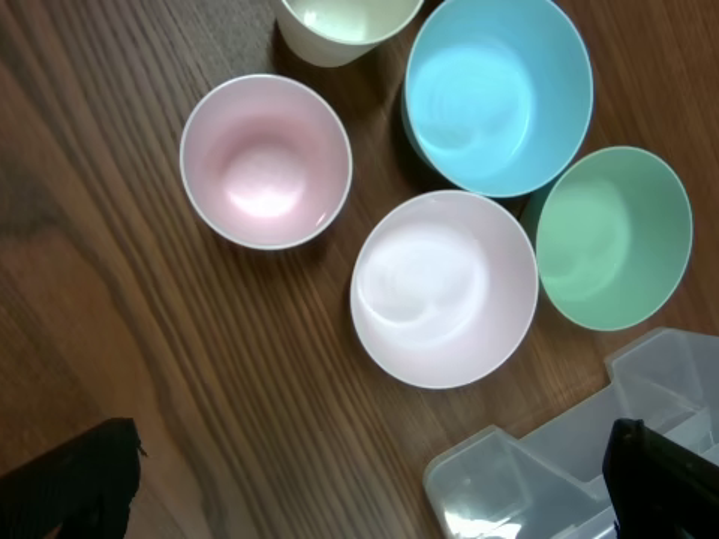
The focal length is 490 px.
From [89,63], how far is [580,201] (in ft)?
1.06

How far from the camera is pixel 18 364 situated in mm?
287

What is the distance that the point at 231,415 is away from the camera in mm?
316

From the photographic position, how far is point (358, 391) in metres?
0.33

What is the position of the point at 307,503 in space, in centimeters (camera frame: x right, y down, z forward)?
(-3.5, 16.2, 33.6)

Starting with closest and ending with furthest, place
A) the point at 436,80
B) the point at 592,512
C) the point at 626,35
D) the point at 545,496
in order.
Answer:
the point at 592,512
the point at 545,496
the point at 436,80
the point at 626,35

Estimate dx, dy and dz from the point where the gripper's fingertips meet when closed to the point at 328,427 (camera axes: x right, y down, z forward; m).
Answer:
(-0.023, 0.074, 0.236)

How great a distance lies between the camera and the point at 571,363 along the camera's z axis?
0.36m

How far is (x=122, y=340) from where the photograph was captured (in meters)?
0.30

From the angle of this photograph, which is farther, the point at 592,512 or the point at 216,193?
the point at 216,193

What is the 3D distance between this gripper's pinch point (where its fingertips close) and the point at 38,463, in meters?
0.06

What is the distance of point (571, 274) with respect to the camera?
0.35 m

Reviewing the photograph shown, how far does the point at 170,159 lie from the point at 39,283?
0.337ft

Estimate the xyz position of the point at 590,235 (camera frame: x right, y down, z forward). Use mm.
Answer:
(170, -25, 351)

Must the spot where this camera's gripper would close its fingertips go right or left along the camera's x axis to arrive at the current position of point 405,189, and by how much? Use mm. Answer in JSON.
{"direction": "right", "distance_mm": 28}

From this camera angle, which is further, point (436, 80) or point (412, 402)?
point (412, 402)

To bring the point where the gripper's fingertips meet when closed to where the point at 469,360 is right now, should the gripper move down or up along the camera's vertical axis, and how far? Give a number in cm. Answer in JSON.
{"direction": "down", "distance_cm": 2.4}

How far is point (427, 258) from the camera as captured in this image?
325 millimetres

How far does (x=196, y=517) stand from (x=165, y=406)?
0.08m

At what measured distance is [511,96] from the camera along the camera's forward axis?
0.32 meters

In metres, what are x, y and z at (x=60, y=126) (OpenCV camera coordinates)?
(-0.166, -0.080, 0.274)

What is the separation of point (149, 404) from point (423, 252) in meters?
0.20

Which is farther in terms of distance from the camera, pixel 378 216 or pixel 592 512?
pixel 378 216

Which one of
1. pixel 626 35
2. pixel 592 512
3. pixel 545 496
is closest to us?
pixel 592 512

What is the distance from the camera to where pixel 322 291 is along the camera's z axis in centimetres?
31.7

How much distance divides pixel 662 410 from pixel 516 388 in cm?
10.7

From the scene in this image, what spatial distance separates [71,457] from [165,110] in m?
0.25
